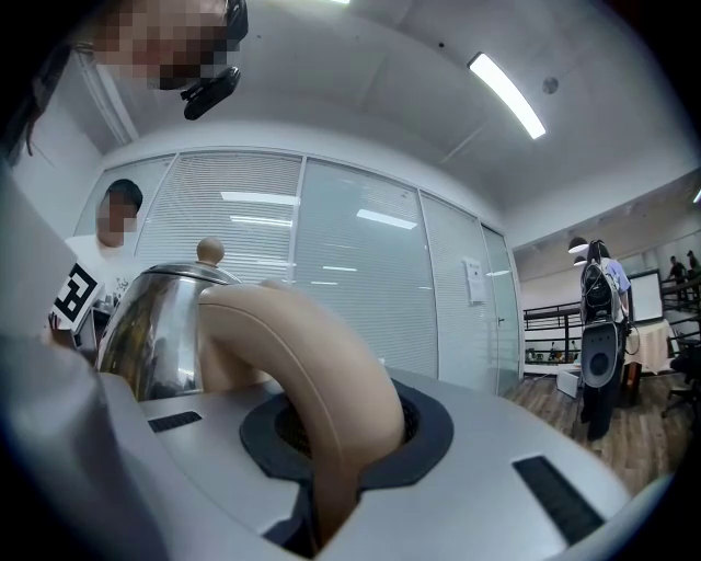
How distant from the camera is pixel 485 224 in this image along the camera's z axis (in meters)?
1.886

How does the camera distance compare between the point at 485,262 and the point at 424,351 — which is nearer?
the point at 424,351

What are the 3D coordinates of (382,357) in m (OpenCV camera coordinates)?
(0.199, 0.488, 0.989)

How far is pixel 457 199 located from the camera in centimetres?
171.6

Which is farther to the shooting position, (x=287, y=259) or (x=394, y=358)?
(x=394, y=358)

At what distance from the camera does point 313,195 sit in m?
1.059

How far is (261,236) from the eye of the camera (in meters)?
0.888

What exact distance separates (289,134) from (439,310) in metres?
1.960

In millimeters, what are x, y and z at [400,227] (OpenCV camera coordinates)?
(390, -431, 1261)

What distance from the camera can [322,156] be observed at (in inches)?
44.61

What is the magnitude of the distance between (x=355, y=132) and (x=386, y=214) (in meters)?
1.053

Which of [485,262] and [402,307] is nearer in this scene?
[402,307]

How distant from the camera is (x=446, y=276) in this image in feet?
4.384

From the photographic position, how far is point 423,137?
1.842 m

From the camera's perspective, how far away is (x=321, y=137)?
3.954 ft

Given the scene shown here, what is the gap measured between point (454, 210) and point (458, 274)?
0.796 metres

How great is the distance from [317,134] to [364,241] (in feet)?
3.746

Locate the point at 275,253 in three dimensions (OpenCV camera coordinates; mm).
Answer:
(-439, -159, 900)

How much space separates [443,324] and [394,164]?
1.571m

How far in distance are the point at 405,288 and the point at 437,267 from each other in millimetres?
413

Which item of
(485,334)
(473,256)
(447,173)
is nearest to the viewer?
(485,334)

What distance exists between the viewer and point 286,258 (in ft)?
3.012

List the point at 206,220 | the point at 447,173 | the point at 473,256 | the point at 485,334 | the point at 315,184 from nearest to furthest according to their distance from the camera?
1. the point at 206,220
2. the point at 315,184
3. the point at 485,334
4. the point at 473,256
5. the point at 447,173
